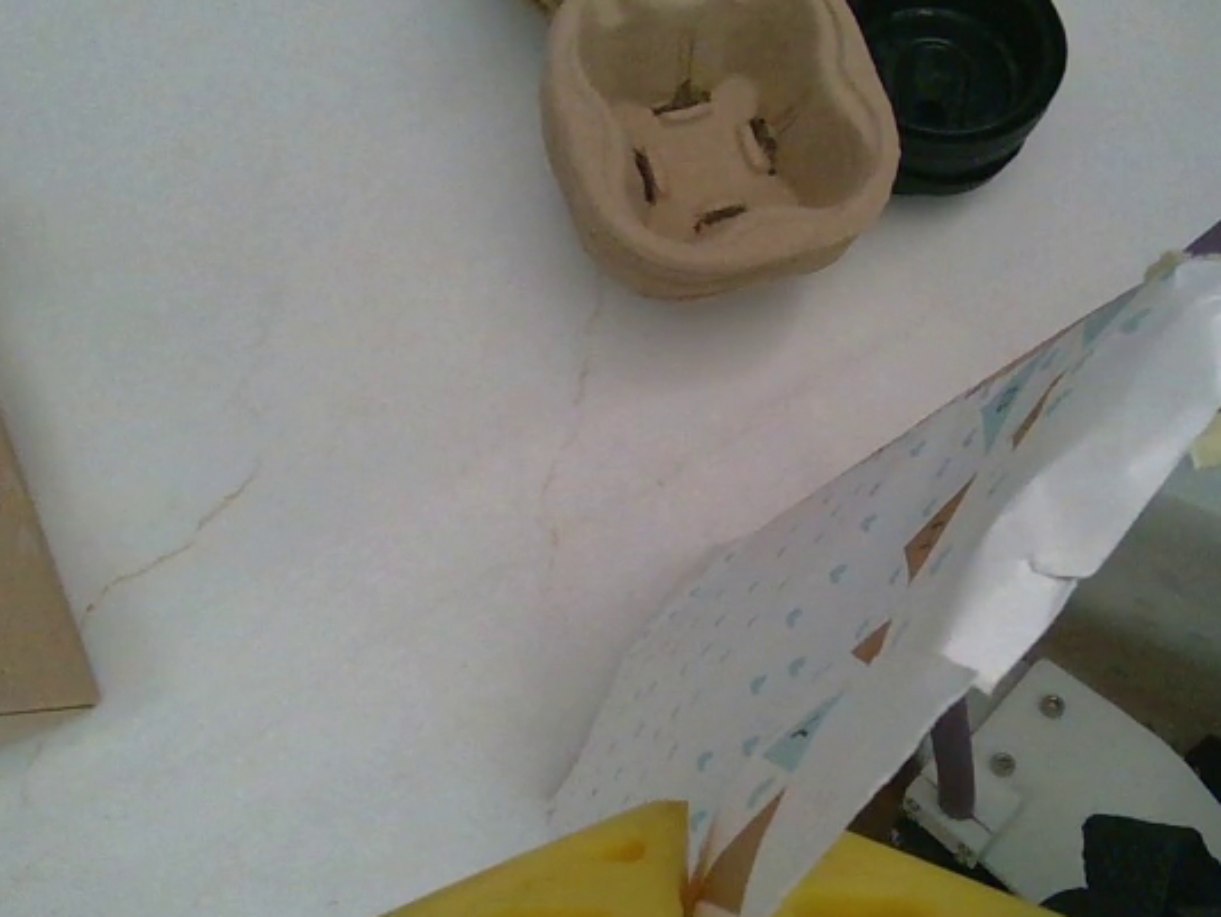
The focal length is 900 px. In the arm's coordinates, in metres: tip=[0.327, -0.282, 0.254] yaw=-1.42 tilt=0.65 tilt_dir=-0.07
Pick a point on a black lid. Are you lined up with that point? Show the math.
Black lid: pixel (968, 37)
Where the gripper would land, going straight down: (599, 731)
Error right in the picture: about 0.141 m
Error up in the picture: about 0.265 m
Picture right, in the arm's axes = (cos(yaw), sin(yaw)) = (cos(-1.42), sin(-1.42)) = (0.150, -0.989)
Picture up, in the arm's axes = (-sin(yaw), cos(yaw)) = (0.989, 0.150)
Move = error right * picture right + error up * picture up = 0.141 * (0.150, -0.989) + 0.265 * (0.989, 0.150) = (0.283, -0.100) m
Target = tip + move = (0.327, -0.282) + (0.283, -0.100) = (0.610, -0.382) m
Distance to move = sqrt(0.283^2 + (-0.100)^2) = 0.300 m
Lined up (within 0.02 m)? 0.300 >= 0.02, so no
